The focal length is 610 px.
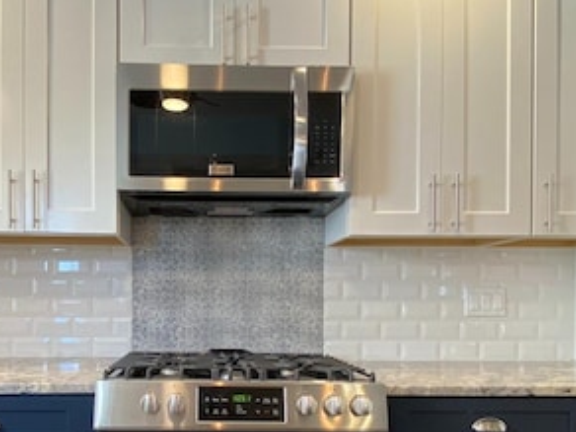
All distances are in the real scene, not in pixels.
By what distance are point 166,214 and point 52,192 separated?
0.49 m

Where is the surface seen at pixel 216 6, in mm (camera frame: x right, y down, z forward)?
(-260, -692, 2181)

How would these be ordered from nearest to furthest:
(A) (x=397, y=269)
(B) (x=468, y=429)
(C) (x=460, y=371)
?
(B) (x=468, y=429), (C) (x=460, y=371), (A) (x=397, y=269)

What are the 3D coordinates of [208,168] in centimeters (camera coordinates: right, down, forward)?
(-27, -15, 204)

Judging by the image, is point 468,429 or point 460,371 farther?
point 460,371

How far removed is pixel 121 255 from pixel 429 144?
1210 mm

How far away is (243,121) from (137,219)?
2.07ft

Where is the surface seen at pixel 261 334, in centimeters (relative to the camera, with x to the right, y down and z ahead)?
(-11, 48, 240)

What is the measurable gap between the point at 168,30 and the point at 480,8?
1.08 meters

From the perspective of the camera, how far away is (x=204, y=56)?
2147mm

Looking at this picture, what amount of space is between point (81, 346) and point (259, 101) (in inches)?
45.1

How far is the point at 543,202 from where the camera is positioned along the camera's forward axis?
7.57 feet

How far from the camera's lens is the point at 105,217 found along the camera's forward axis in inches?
79.9

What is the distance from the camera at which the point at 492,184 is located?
2290mm

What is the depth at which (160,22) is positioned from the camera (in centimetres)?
215

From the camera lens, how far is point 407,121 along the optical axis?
2262 millimetres

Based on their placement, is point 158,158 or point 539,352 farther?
point 539,352

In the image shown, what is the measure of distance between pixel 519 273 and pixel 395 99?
95cm

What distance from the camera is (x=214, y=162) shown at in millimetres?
2045

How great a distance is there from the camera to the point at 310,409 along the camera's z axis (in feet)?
5.35

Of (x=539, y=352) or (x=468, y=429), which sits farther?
(x=539, y=352)

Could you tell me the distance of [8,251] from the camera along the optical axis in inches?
90.1

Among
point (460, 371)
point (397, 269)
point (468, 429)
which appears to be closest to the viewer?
point (468, 429)
